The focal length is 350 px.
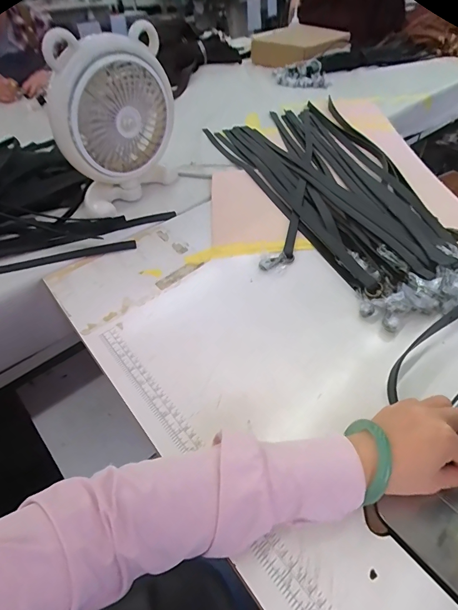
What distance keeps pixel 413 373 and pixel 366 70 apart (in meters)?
1.431

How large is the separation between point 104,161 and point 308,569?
0.646 m

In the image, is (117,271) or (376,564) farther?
(117,271)

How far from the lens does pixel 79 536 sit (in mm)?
238

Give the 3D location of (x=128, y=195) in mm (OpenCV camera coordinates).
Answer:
(-201, -218, 706)

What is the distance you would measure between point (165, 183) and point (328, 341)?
1.665ft

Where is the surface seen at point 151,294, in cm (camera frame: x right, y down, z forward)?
(-11.2, -1.5, 51.1)

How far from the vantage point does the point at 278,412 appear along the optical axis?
1.215 ft

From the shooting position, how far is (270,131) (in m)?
0.921

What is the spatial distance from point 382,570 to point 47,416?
614 millimetres

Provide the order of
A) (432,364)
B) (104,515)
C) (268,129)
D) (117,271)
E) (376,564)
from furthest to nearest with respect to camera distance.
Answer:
1. (268,129)
2. (117,271)
3. (432,364)
4. (376,564)
5. (104,515)

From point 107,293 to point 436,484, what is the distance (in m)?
0.451

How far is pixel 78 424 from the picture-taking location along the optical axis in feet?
2.189

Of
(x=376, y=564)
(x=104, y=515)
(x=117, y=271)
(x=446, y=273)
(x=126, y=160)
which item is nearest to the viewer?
(x=104, y=515)

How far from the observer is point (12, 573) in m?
0.211

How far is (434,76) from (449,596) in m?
1.630

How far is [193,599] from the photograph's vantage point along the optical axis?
488mm

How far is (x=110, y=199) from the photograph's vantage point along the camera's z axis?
0.686m

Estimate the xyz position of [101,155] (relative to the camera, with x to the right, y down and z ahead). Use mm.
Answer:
(-222, -260, 617)

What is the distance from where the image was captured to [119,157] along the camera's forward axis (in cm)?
63.9

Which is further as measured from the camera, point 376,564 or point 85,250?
point 85,250

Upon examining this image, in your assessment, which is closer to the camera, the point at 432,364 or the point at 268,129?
the point at 432,364

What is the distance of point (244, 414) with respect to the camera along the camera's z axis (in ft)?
1.224
